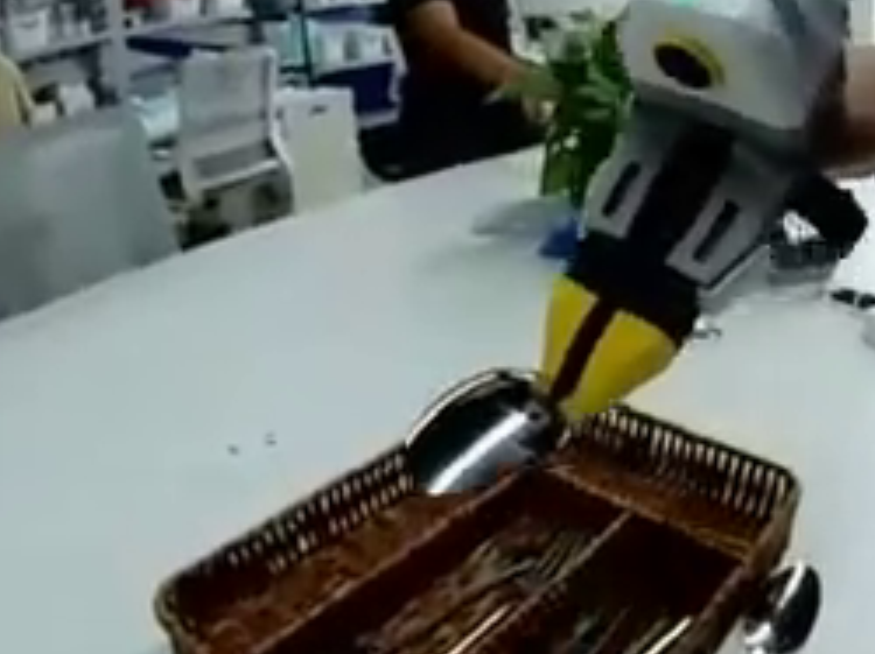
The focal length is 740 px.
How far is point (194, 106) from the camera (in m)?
2.639
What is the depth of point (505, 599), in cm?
43.6
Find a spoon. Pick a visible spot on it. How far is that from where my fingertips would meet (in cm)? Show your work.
Where the fingertips would meet: at (432, 650), depth ≈ 12.4 cm
Spoon: at (495, 424), depth ≈ 26.1 cm
Forward = object depth - fingertip depth = 26.1 - 12.4 = 13.7 cm
Right of the fingertips ≈ 2.0 cm
Down from the fingertips ≈ -3.0 cm
Distance = √(forward² + right² + down²) = √(13.7² + 2.0² + (-3.0)²) = 14.2 cm
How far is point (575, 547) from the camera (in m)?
0.472
